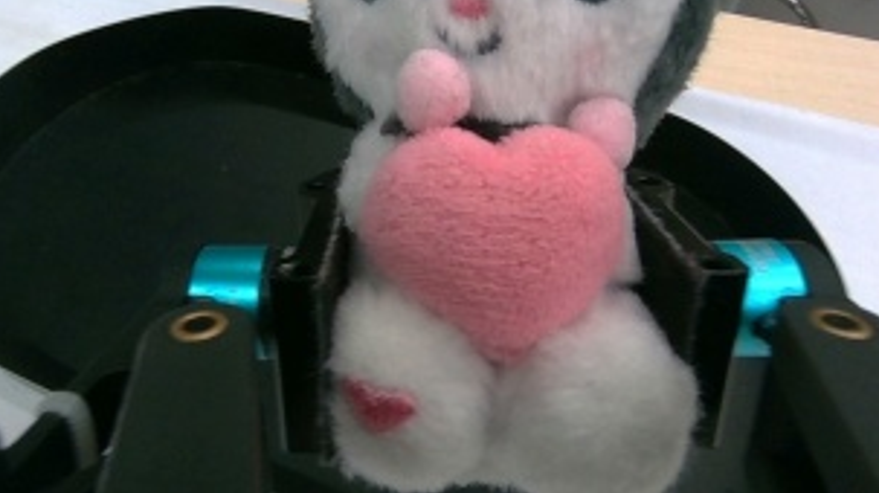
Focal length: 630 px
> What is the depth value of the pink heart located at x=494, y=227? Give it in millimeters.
69 millimeters
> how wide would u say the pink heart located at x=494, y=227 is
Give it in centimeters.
2.9 centimeters
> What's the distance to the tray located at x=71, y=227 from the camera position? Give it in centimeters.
23.0 centimeters
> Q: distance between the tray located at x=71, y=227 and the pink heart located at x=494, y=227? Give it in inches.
8.2 inches
